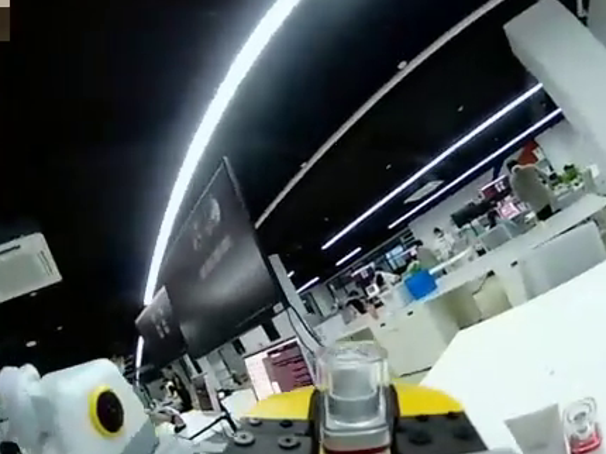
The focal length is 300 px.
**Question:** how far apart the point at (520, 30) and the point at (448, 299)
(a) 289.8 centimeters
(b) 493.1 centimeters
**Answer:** (a) 289.8 centimeters

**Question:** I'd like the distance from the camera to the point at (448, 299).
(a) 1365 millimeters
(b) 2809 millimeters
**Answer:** (b) 2809 millimeters

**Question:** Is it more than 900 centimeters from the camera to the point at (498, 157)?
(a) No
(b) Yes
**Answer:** (a) No

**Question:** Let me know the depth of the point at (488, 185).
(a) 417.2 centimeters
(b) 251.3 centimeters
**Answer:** (a) 417.2 centimeters

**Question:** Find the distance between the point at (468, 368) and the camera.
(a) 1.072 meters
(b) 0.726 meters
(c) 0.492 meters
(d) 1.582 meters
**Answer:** (b) 0.726 meters

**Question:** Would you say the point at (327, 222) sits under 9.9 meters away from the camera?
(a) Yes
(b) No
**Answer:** (a) Yes

